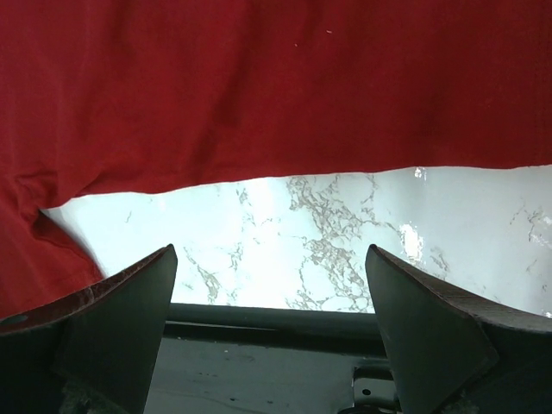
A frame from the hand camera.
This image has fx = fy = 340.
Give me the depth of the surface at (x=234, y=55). Estimated at 19.5 cm.
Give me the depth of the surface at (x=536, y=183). Estimated at 18.1 cm.
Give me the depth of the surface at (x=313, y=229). Estimated at 22.6 cm.
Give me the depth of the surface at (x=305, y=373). Estimated at 27.2 cm.
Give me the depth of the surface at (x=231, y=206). Estimated at 23.6 cm.
